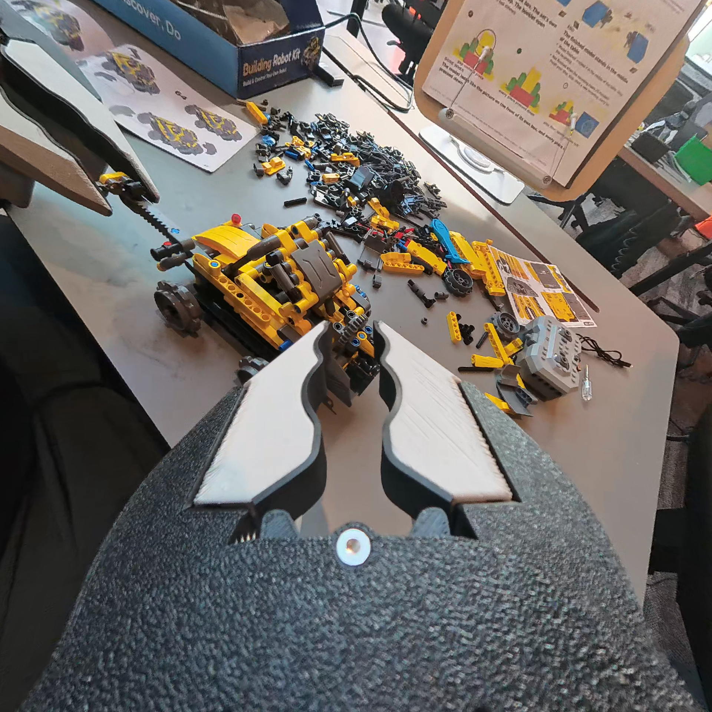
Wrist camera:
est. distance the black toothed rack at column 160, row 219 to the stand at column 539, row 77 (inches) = 22.8
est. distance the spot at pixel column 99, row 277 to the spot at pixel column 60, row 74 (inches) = 4.7
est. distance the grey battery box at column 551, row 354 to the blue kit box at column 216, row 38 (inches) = 21.3
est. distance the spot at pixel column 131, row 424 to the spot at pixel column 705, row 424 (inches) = 27.3
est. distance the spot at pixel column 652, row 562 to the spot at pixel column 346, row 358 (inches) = 19.1
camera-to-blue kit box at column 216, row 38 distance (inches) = 14.2
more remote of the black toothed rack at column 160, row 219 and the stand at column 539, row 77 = stand
